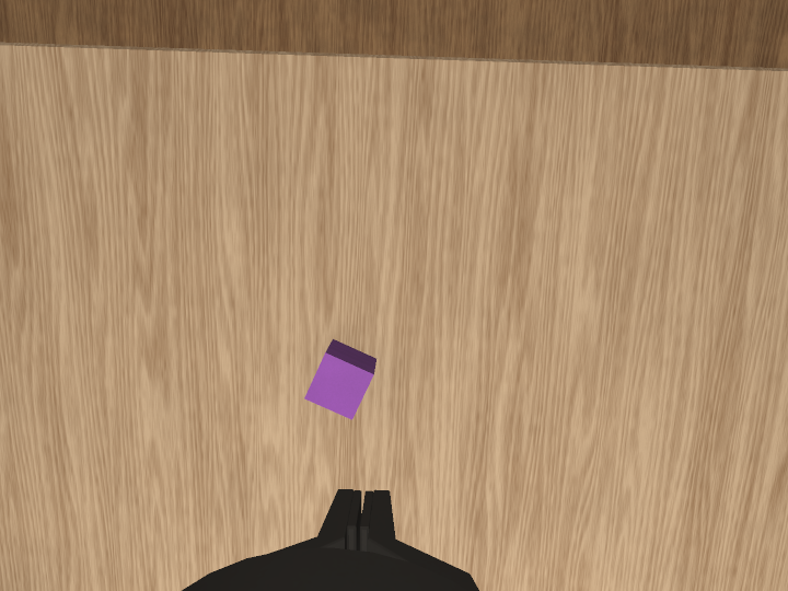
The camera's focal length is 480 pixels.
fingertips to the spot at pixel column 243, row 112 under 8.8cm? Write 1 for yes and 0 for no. 0
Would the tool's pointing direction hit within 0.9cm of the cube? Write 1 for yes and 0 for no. 0
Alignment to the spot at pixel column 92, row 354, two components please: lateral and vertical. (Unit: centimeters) 16.0 to the left; 0.7 up
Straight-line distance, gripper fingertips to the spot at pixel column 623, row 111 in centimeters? 22.3
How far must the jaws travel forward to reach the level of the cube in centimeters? 10.9
